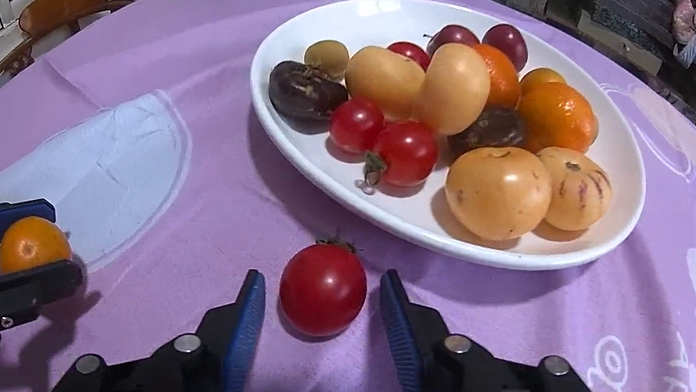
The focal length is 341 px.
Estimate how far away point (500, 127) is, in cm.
14.6
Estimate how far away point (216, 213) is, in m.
0.161
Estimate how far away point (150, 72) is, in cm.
24.7
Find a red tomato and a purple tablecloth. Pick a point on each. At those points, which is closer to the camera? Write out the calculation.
Red tomato: pixel (322, 289), depth ≈ 10.9 cm
Purple tablecloth: pixel (216, 141), depth ≈ 19.3 cm
Depths: 10.9 < 19.3
Closer to the camera: red tomato
